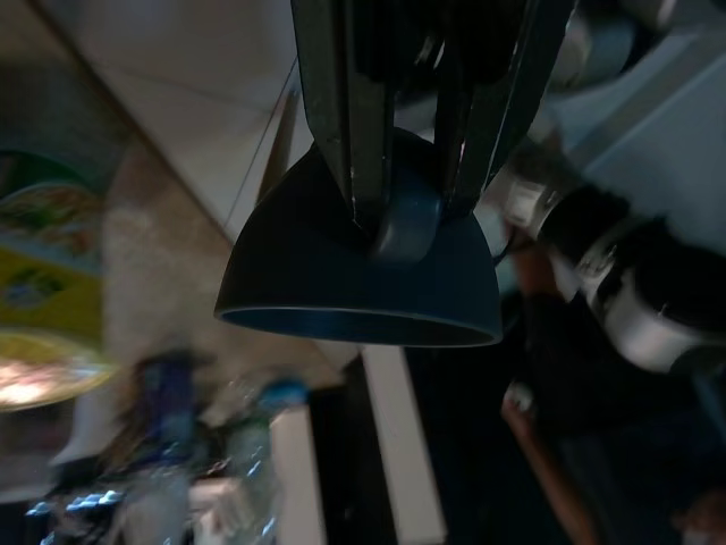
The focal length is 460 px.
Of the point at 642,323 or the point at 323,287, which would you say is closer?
the point at 323,287

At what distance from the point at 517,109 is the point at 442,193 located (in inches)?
0.89

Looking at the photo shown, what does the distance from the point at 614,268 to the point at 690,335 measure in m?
0.061

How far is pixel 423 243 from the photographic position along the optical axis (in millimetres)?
93

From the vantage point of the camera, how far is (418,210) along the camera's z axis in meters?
0.086

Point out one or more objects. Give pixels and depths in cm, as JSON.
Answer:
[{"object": "bowl", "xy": [357, 267], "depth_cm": 9.6}]

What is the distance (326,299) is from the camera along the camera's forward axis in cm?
9.7

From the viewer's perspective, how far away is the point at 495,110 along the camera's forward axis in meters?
0.069

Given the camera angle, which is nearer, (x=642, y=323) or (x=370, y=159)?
(x=370, y=159)

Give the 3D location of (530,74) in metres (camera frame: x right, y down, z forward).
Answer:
(0.024, -0.028, 0.066)

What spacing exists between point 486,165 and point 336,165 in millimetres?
26

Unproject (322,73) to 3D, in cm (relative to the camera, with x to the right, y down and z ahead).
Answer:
(-0.6, -2.8, 6.7)

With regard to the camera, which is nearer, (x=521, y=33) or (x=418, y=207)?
(x=521, y=33)

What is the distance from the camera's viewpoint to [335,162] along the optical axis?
77 millimetres

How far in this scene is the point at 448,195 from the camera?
8.8 cm

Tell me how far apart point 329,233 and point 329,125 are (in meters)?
0.033

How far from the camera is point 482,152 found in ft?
0.251

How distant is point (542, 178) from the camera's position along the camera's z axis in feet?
1.211
